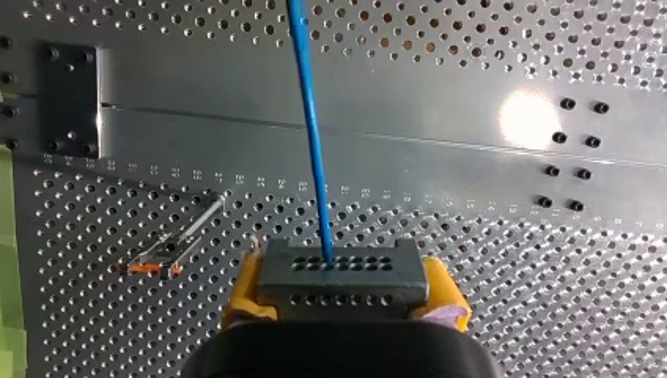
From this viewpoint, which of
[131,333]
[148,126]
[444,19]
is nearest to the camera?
[444,19]

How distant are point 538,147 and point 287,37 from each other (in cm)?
24.6

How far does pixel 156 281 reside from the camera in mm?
476

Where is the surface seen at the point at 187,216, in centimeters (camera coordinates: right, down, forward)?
(-14.2, 1.4, 45.8)

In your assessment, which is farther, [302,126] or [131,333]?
[131,333]

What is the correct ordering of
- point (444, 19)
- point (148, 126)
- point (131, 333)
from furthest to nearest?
point (131, 333) > point (148, 126) > point (444, 19)

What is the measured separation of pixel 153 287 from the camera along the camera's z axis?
18.87 inches

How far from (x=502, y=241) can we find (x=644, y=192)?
135 millimetres

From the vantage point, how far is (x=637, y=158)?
17.05 inches

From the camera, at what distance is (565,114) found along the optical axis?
0.424m

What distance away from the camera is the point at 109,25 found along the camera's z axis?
0.413 metres

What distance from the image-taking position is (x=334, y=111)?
428 mm

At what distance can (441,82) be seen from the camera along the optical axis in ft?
1.376

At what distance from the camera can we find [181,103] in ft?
1.409

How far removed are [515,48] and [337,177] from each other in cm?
19.1

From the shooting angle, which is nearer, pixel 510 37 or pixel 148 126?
pixel 510 37

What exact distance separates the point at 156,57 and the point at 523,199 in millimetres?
357

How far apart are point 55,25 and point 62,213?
6.78 inches

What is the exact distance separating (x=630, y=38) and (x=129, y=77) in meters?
0.437

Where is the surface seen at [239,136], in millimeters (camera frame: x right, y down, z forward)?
(-88, -61, 436)

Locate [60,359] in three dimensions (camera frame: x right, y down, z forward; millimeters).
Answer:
(-291, 167, 503)

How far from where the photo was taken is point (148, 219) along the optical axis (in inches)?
18.10
